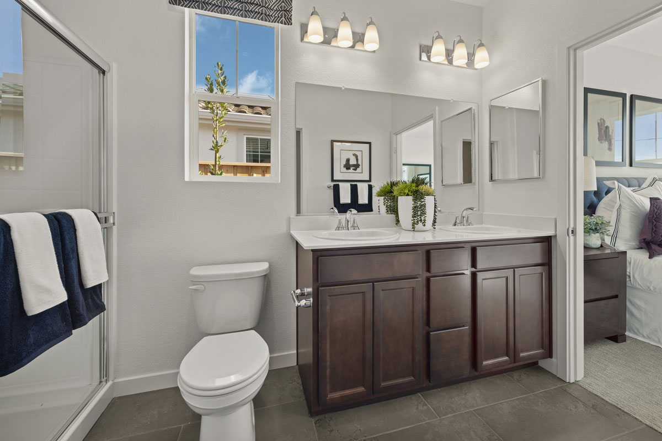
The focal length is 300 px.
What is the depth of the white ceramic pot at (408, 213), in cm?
205.1
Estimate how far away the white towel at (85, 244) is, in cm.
127.1
